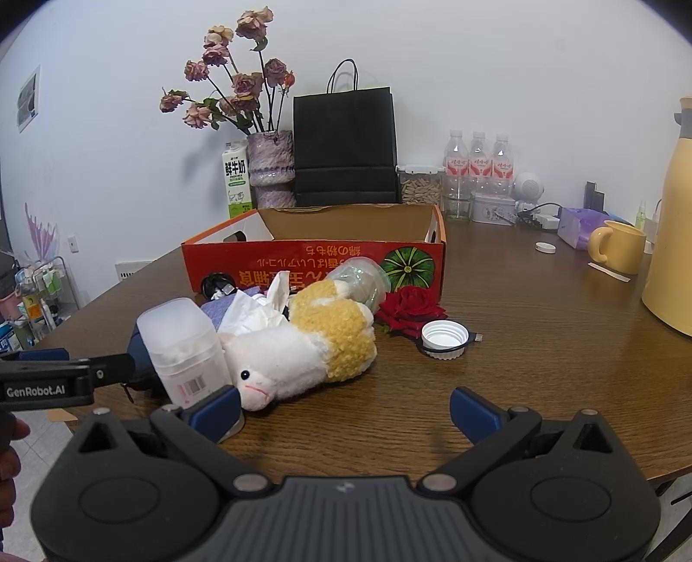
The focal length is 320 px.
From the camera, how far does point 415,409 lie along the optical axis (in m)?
0.22

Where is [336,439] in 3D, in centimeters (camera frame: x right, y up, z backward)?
(-0.7, -8.5, -20.2)

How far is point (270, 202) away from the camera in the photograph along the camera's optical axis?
2.745 feet

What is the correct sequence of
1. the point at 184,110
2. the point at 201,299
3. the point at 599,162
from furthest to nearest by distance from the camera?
the point at 184,110 → the point at 599,162 → the point at 201,299

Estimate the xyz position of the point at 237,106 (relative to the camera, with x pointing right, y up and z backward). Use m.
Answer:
(-0.265, 0.500, -0.633)

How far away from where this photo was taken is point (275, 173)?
2.577 feet

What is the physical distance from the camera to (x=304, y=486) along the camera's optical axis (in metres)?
0.05

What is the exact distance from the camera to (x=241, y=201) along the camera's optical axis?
864 mm

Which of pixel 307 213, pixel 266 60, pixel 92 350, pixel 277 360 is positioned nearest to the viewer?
pixel 277 360

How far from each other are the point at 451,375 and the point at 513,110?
814 mm

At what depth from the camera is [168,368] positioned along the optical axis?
0.522 feet

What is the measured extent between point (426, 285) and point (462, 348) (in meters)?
0.10

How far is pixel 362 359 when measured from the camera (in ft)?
0.78

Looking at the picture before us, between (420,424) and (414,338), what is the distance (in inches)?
4.06

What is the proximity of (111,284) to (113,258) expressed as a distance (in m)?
0.16

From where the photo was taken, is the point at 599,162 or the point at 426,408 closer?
the point at 426,408

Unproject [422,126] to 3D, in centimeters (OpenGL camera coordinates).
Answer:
(20.4, 50.3, -75.0)

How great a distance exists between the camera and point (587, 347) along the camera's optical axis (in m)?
0.26

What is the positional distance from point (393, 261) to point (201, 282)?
0.26 m

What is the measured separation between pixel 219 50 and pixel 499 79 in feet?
2.35

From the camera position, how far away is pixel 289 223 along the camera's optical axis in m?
0.59

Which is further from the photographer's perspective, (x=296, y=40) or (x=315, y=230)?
(x=296, y=40)

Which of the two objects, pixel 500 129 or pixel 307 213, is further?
pixel 500 129
